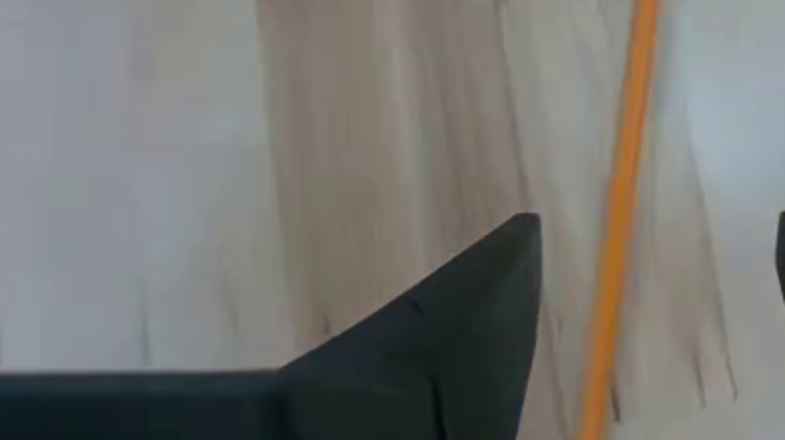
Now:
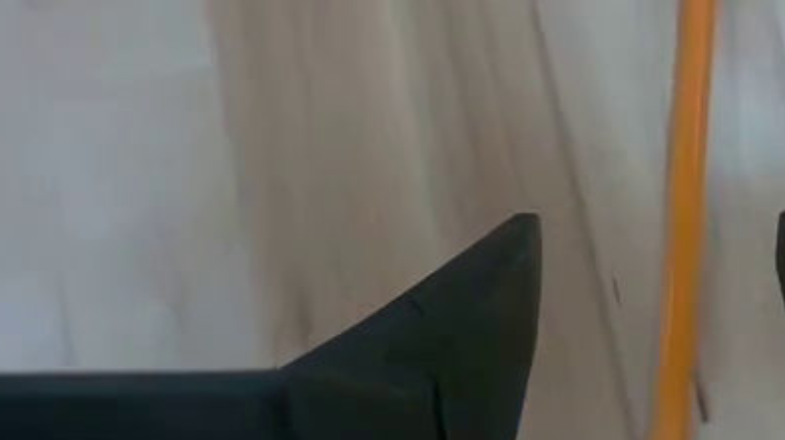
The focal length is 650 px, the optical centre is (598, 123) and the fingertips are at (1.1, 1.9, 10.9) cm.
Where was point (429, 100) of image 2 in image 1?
[428, 167]
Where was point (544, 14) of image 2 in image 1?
[518, 109]
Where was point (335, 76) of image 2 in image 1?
[358, 147]
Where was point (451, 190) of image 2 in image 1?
[440, 235]
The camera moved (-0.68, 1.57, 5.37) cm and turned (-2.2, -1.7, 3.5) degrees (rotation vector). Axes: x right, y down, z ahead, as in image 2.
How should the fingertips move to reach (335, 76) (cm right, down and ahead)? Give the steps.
Match in image 1: (358, 147)
Lens distortion: small
With the camera's turn undone = (358, 147) rotated by (2.2, 1.7, -3.5) degrees = (381, 136)
Parallax in y = 136 - 76 = 60 px
Pixels from centre = 136 - 123 = 13 px
Depth = (focal length * move down - pixels from centre * move ahead) / parallax = (650 * 1.57 - 13 * 5.37) / 60 = (1020.5 - 69.81) / 60 = 950.69 / 60 = 15.8 cm
Right of the camera = (x - centre x) * depth / focal length = (335 - 598) * 15.8 / 650 = -6.4 cm
Down from the camera = (y - centre y) * depth / focal length = (76 - 123) * 15.8 / 650 = -1.1 cm
From the fingertips = (right, down, depth) - fingertips = (-6.4, -1.1, 15.8) - (1.1, 1.9, 10.9) = (-7.5, -3.0, 4.9) cm
Would the fingertips close on that exact spot? no
